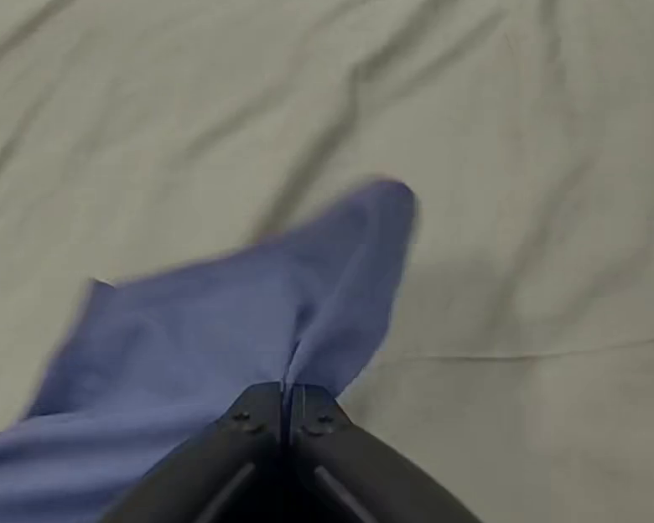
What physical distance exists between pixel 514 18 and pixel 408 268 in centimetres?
23.1

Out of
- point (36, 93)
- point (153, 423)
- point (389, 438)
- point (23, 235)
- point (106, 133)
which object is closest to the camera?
point (153, 423)

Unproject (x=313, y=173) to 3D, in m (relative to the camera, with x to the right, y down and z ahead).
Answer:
(-0.007, -0.046, 0.247)

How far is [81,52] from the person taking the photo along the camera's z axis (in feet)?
1.127

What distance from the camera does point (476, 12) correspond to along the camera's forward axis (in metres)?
0.316

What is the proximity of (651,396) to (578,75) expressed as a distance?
0.207m

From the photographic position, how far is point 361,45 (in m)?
0.304

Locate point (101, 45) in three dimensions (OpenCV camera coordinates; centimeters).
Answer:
(-19.1, -18.0, 34.5)

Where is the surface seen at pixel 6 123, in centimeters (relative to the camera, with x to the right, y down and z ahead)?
(-24.8, -10.0, 30.2)

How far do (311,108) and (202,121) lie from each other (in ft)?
0.223

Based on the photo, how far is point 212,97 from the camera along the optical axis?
0.944 feet

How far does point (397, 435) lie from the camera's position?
177mm

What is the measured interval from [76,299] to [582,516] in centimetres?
24.4

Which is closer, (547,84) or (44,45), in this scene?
(547,84)

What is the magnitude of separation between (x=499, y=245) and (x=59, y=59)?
1.230 ft

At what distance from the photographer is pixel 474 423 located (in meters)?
0.177

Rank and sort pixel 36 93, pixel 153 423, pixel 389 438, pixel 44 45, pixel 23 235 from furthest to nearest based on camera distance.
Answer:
pixel 44 45, pixel 36 93, pixel 23 235, pixel 389 438, pixel 153 423

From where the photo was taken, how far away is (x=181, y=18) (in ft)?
1.152

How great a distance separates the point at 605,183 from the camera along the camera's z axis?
22.6 cm

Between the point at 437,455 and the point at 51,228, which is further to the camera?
the point at 51,228

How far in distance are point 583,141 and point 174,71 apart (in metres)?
0.273

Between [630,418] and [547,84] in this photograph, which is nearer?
[630,418]

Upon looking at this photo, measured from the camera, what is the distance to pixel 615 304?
0.193 m
